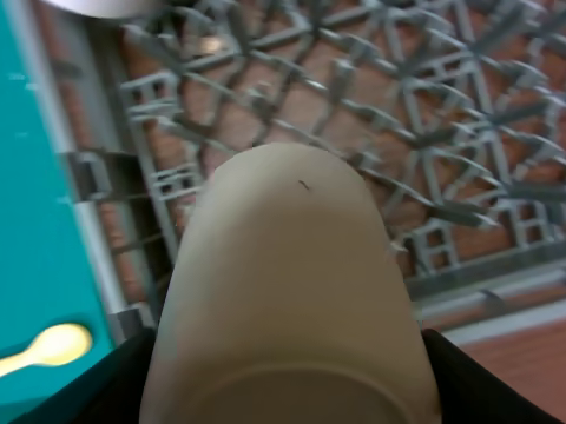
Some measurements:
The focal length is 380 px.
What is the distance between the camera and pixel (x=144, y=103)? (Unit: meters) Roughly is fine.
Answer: 0.30 m, roughly.
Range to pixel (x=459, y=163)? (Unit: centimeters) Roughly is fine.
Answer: Maybe 28 cm.
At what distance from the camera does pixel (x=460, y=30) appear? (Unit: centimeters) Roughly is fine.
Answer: Its depth is about 27 cm.
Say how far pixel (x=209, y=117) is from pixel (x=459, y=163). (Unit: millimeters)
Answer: 194 mm
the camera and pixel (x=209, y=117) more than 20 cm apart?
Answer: yep
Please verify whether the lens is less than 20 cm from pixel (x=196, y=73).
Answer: nope
